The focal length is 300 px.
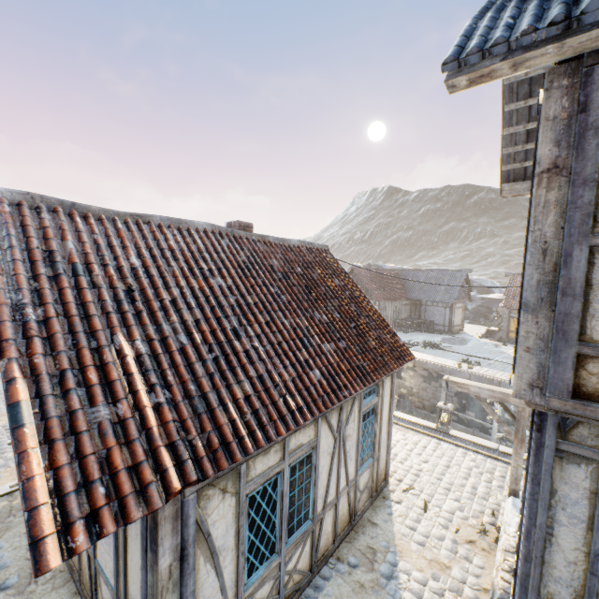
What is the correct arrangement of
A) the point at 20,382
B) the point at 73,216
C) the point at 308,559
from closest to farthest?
the point at 20,382 → the point at 73,216 → the point at 308,559

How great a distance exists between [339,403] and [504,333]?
25925 mm

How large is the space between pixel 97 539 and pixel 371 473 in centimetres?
570

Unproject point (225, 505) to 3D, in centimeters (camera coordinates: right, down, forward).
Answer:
(-86, 238, 346)

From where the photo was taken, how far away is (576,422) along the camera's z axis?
3035 mm

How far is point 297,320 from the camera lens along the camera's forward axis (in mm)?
5914

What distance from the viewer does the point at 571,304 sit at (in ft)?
8.38

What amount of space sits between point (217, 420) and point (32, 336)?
209cm

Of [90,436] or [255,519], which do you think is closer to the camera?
[90,436]

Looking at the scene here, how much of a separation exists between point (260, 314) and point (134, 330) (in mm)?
2191

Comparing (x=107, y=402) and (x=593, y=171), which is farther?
(x=107, y=402)

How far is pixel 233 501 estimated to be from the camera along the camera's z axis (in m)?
3.55

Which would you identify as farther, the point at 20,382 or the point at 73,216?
the point at 73,216

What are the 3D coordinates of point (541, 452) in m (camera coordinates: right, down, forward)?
(2.60, 1.64, 3.21)

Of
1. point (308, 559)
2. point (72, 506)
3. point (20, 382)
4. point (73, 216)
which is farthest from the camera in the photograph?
point (308, 559)

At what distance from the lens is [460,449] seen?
906cm

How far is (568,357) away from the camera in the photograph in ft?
8.46

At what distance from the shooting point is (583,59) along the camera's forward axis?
246cm

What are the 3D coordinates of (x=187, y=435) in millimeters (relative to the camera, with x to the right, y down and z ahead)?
(-1222, 1488, 3271)

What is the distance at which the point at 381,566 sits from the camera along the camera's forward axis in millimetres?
5316

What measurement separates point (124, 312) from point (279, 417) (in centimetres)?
248

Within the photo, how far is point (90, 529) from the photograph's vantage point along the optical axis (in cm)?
238

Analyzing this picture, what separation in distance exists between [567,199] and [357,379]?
4161mm
